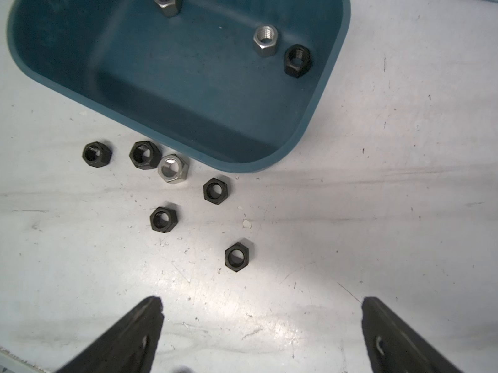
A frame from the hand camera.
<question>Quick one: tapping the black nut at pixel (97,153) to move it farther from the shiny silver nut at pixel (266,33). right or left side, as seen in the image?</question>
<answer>right</answer>
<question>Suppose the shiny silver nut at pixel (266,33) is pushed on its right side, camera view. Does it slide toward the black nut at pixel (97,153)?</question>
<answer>yes</answer>
